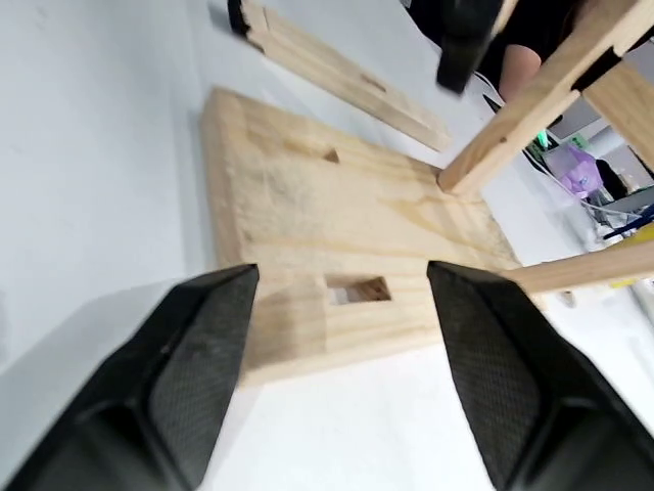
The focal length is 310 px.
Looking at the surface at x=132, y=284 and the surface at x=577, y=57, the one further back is the surface at x=577, y=57.
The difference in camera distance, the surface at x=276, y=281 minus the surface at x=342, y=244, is -1.2 in.
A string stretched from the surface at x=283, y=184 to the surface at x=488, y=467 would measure 5.0 in.
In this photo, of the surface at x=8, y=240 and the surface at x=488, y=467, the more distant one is the surface at x=8, y=240.
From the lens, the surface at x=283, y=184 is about 5.7 in away.
